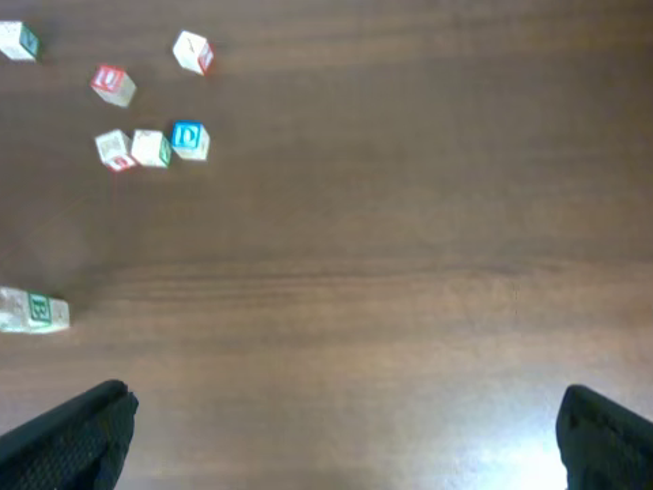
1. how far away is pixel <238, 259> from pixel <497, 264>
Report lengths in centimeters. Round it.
28 centimeters
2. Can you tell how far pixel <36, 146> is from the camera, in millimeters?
527 millimeters
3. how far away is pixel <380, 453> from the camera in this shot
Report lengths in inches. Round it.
17 inches
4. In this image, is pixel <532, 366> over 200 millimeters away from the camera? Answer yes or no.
Yes
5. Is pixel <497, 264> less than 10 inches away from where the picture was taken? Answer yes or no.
No
